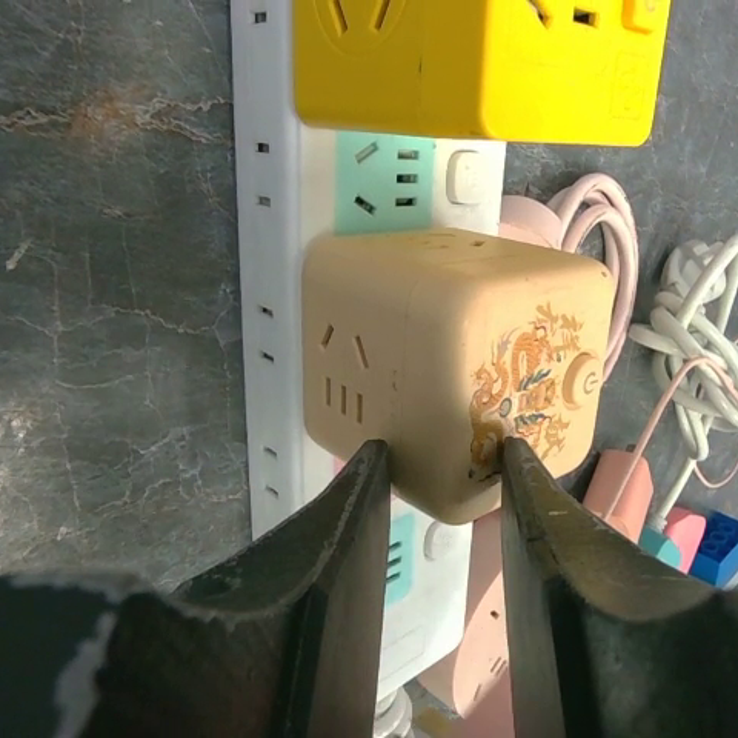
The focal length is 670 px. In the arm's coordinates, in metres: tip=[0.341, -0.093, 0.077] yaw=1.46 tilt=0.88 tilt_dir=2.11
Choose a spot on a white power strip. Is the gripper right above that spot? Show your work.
White power strip: at (288, 192)
Spot straight below the gripper: (441, 454)
Error right in the picture ~ -0.003 m
Error up in the picture ~ 0.054 m
Picture right, in the arm's axes = (cos(yaw), sin(yaw)) = (cos(1.46), sin(1.46)) = (0.111, 0.994)
Picture up, in the arm's axes = (-sin(yaw), cos(yaw)) = (-0.994, 0.111)
Move = error right * picture right + error up * picture up = -0.003 * (0.111, 0.994) + 0.054 * (-0.994, 0.111) = (-0.054, 0.003) m
Goal = tip + move = (0.341, -0.093) + (-0.054, 0.003) = (0.287, -0.090) m
Length of the move = sqrt((-0.054)**2 + 0.003**2) = 0.054 m
Lined up (within 0.02 m)? 0.054 >= 0.02, so no
